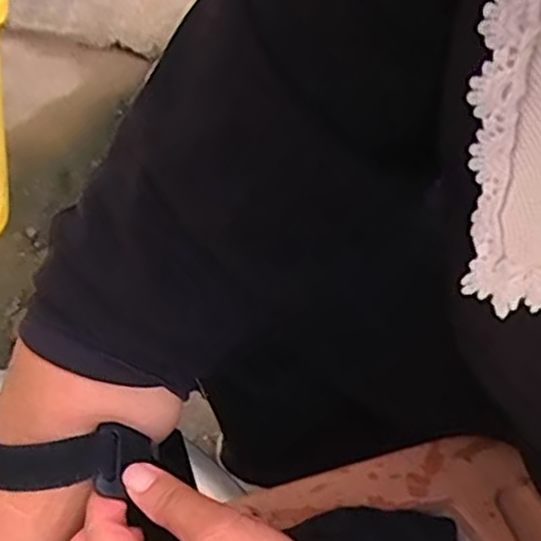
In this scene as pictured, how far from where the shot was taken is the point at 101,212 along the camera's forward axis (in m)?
0.278

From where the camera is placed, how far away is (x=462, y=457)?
0.454 meters

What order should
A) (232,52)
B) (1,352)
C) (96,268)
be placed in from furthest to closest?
(1,352) → (96,268) → (232,52)

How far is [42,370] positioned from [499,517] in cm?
28.9

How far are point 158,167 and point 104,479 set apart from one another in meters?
0.130

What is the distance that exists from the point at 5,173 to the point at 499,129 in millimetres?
923

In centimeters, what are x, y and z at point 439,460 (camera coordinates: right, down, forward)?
(10.7, 12.2, 45.5)

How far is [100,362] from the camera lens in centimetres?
28.5

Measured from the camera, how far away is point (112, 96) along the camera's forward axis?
1.394 metres

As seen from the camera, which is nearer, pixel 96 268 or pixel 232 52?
pixel 232 52

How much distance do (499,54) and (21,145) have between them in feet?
3.784

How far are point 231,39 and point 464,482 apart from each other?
0.315 m

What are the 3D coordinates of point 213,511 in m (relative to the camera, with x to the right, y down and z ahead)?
(-0.021, 0.091, 0.256)

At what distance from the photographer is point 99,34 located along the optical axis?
1.551 m

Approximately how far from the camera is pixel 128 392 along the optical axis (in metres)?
0.293

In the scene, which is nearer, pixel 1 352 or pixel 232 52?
pixel 232 52

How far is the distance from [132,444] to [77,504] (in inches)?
1.51

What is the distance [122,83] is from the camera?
4.602 ft

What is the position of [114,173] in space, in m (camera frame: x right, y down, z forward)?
(-0.061, -0.037, 0.277)

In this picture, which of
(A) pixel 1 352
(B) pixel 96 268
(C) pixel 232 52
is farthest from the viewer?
(A) pixel 1 352

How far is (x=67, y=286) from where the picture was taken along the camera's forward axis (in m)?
0.281

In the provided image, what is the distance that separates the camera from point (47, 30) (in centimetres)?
155.4
